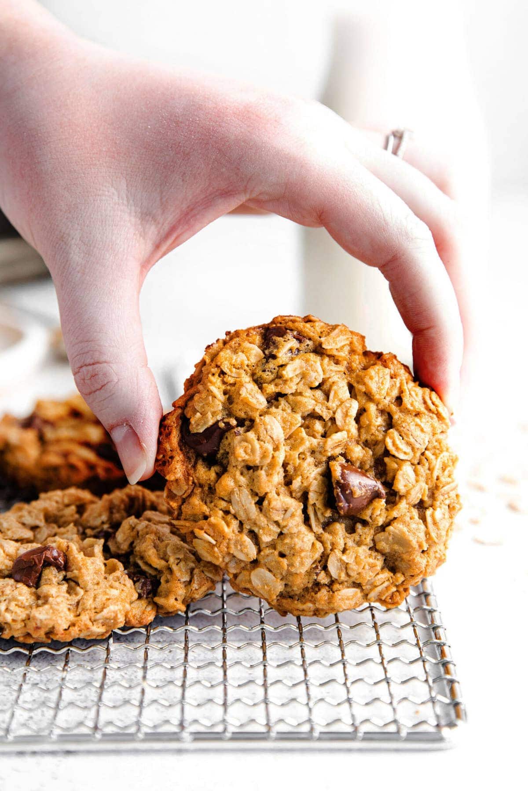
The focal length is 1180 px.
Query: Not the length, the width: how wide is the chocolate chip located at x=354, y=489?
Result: 0.6 inches.
